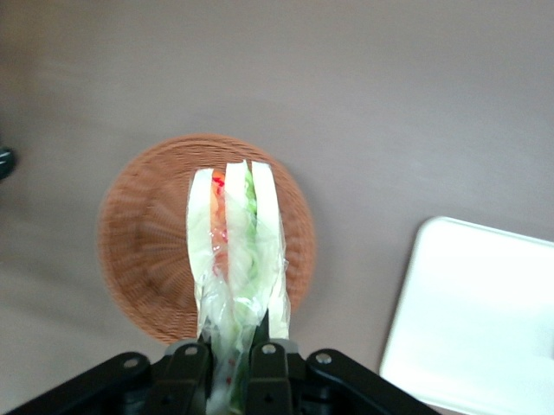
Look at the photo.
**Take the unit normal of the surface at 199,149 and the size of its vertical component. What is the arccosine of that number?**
56°

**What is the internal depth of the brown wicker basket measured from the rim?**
4.4 centimetres

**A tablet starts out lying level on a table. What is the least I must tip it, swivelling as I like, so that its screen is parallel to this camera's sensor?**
6°

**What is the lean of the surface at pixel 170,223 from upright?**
89°

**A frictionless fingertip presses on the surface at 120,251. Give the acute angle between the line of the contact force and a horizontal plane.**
30°

